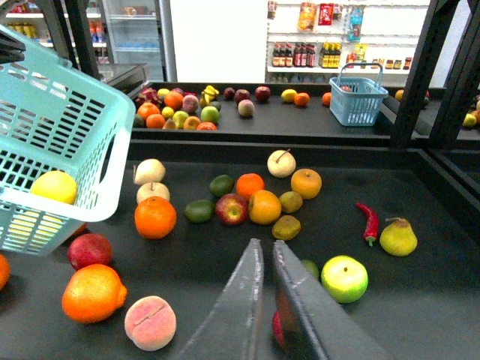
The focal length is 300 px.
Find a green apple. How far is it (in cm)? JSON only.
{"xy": [343, 277], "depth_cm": 55.4}
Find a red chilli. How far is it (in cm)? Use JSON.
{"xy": [370, 234], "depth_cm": 70.7}
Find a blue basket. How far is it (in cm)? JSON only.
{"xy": [355, 108], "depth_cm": 131.6}
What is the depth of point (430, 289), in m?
0.596
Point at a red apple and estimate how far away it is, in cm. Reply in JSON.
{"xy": [232, 205], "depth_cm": 74.3}
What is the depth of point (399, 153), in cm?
98.7
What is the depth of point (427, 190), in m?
0.901
